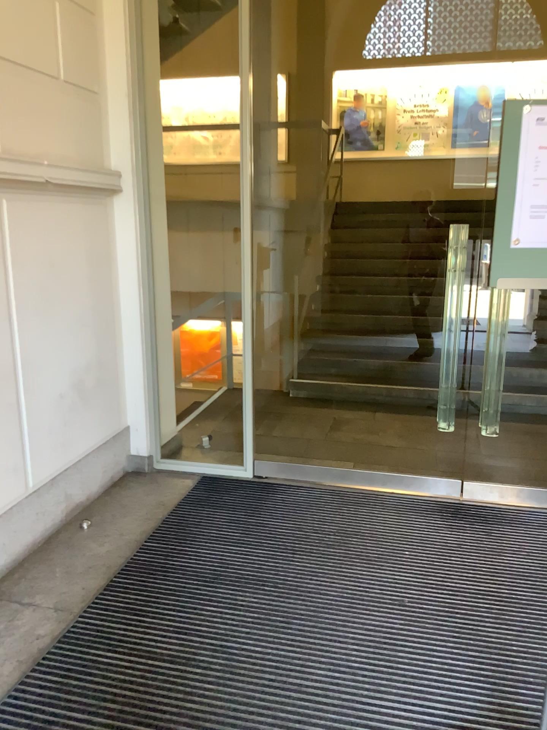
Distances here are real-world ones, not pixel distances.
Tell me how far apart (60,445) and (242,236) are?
4.85 ft

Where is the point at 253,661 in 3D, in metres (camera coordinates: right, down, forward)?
(-0.07, 1.09, 2.19)

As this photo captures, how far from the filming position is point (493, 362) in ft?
10.8

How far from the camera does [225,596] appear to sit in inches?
101

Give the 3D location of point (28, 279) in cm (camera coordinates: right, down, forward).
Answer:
(-111, -35, 277)

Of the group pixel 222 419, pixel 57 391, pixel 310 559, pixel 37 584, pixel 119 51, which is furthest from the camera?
pixel 222 419

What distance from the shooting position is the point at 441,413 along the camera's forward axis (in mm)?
3434

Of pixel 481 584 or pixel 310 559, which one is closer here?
pixel 481 584

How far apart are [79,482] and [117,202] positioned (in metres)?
1.60

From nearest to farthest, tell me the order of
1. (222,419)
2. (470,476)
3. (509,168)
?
(509,168) → (470,476) → (222,419)

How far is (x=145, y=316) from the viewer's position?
12.3 feet

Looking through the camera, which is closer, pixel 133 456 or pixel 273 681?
pixel 273 681

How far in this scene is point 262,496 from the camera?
351 cm

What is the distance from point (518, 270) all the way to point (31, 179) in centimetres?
221

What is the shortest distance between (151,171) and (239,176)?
2.09ft

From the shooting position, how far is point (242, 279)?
11.4 feet

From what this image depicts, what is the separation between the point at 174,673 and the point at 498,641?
3.97ft

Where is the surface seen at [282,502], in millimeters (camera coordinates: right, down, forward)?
(55, 816, 3443)

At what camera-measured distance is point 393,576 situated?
107 inches

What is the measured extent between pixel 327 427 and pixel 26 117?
2982 mm

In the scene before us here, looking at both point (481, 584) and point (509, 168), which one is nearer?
point (509, 168)

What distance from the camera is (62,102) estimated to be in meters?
2.98

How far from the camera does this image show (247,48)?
130 inches
